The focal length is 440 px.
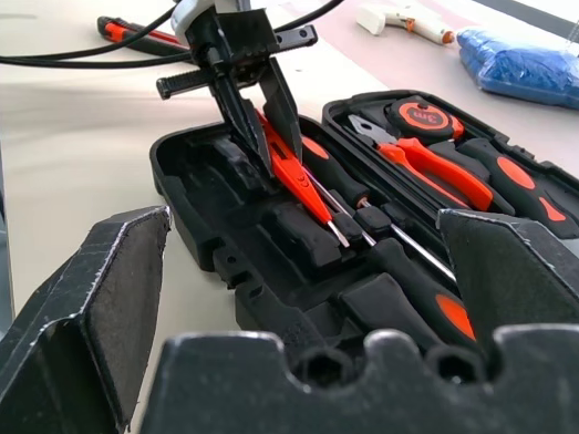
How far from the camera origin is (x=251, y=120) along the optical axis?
281 mm

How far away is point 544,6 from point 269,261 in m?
0.83

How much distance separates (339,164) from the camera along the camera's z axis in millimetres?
310

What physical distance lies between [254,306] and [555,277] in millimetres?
154

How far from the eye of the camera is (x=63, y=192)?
277 millimetres

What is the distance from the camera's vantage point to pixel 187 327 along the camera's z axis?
0.732ft

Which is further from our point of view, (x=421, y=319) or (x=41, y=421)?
(x=421, y=319)

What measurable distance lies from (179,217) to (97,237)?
0.18m

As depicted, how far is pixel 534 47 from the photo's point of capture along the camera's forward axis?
53.6cm

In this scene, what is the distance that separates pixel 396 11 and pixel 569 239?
506 mm

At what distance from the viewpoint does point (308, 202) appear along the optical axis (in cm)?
27.0

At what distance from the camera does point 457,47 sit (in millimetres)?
678

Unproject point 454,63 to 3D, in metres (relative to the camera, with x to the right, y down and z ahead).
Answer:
(0.235, -0.219, 0.626)

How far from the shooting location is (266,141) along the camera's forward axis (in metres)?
0.29

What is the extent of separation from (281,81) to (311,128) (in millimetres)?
57

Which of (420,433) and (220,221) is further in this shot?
(220,221)

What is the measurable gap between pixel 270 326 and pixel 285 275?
0.05m

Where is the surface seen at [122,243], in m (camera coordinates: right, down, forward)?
(-0.028, 0.004, 0.072)

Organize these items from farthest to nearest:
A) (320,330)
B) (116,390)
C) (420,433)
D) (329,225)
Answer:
(329,225) > (320,330) > (116,390) > (420,433)

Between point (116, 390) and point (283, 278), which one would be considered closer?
point (116, 390)

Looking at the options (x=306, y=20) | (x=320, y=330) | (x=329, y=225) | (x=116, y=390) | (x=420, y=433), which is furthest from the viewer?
(x=306, y=20)

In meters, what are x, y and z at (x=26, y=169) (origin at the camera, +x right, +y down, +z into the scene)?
(-0.177, -0.032, 0.287)

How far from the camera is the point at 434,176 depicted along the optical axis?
0.32m
